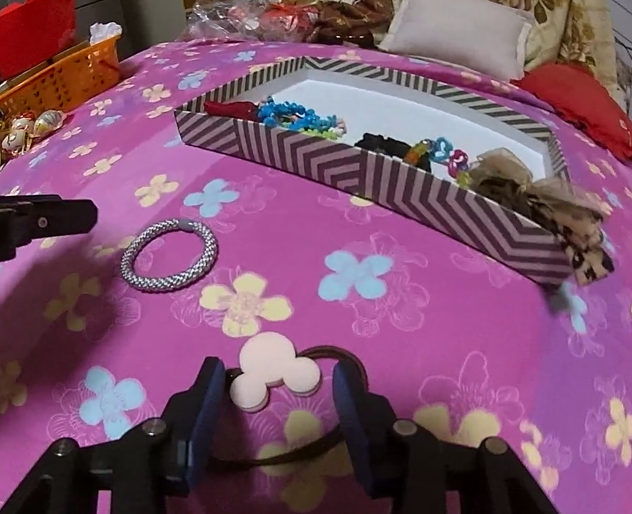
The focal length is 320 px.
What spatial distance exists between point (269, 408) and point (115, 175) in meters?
0.248

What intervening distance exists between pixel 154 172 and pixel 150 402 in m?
0.195

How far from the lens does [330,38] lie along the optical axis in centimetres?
77.7

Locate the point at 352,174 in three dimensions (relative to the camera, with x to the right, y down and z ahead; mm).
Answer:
(24, -52, 195)

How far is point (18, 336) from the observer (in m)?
0.126

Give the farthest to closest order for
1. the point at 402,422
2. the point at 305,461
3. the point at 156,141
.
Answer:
the point at 156,141 > the point at 305,461 > the point at 402,422

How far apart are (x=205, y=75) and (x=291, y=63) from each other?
0.473ft

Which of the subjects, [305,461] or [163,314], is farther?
[163,314]

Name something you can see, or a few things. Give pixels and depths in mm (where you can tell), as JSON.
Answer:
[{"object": "brown bow", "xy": [558, 212]}, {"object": "pale pink mouse-head charm", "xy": [277, 370], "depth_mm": 121}]

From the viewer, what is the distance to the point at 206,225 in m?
0.188

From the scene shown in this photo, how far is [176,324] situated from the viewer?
5.52 inches

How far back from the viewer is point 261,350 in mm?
126

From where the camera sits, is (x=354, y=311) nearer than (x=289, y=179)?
Yes

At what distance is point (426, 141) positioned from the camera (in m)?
0.230

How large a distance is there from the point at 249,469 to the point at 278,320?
0.069 metres

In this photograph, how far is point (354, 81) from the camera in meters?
0.359

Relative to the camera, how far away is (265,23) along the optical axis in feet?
2.523

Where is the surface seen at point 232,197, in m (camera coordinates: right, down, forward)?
(-0.056, -0.041, 0.207)
